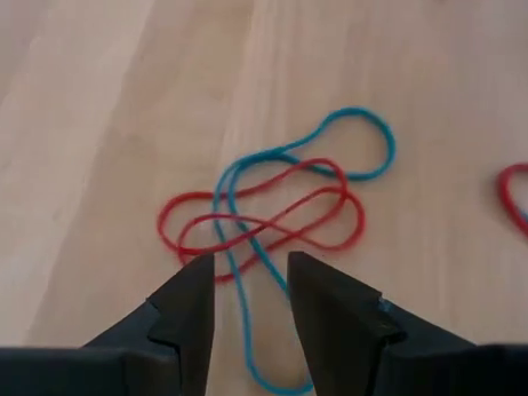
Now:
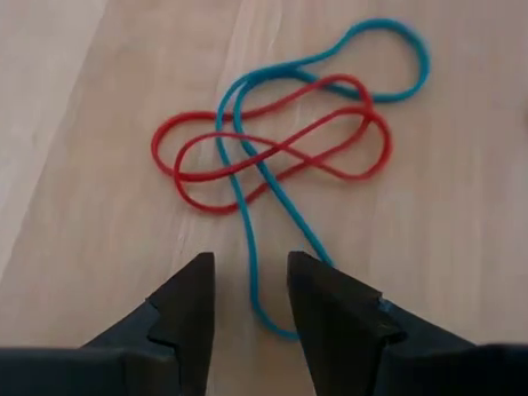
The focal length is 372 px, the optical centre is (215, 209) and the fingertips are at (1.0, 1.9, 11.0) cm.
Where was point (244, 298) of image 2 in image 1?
[239, 356]
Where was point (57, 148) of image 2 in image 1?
[76, 223]
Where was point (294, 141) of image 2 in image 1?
[281, 217]
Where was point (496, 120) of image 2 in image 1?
[455, 194]
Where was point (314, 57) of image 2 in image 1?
[298, 142]
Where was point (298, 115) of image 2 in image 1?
[285, 193]
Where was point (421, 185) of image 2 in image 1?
[392, 254]
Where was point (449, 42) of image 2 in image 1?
[412, 127]
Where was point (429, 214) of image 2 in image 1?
[399, 280]
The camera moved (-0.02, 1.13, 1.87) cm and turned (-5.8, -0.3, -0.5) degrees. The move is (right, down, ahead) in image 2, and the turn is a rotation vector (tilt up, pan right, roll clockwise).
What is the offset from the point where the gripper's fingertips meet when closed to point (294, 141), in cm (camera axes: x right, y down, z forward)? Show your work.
Same point in image 1: (281, 217)
Lens distortion: small
Corrected for the turn = (281, 217) rotated by (5.8, 0.3, 0.5) degrees = (283, 180)
Shift in y = 180 - 141 = 39 px
Pixels from centre = 180 - 209 = -29 px
Depth = (focal length * move down - pixels from centre * move ahead) / shift = (372 * 1.13 - (-29) * 1.87) / 39 = (420.36 - (-54.23)) / 39 = 474.59 / 39 = 12.2 cm
Right of the camera = (x - centre x) * depth / focal length = (294 - 215) * 12.2 / 372 = 2.6 cm
Down from the camera = (y - centre y) * depth / focal length = (141 - 209) * 12.2 / 372 = -2.2 cm
From the fingertips = (right, down, depth) - fingertips = (2.6, -2.2, 12.2) - (1.0, 1.9, 11.0) = (1.6, -4.1, 1.2) cm
Between the fingers? no
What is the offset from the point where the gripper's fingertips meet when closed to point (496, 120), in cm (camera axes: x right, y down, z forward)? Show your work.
Same point in image 1: (455, 194)
Lens distortion: small
Corrected for the turn = (455, 194) rotated by (5.8, 0.3, 0.5) degrees = (460, 158)
Shift in y = 158 - 120 = 38 px
Pixels from centre = 158 - 209 = -51 px
Depth = (focal length * move down - pixels from centre * move ahead) / shift = (372 * 1.13 - (-51) * 1.87) / 38 = (420.36 - (-95.37)) / 38 = 515.73 / 38 = 13.6 cm
Right of the camera = (x - centre x) * depth / focal length = (496 - 215) * 13.6 / 372 = 10.3 cm
Down from the camera = (y - centre y) * depth / focal length = (120 - 209) * 13.6 / 372 = -3.3 cm
From the fingertips = (right, down, depth) - fingertips = (10.3, -3.3, 13.6) - (1.0, 1.9, 11.0) = (9.3, -5.2, 2.6) cm
Between the fingers? no
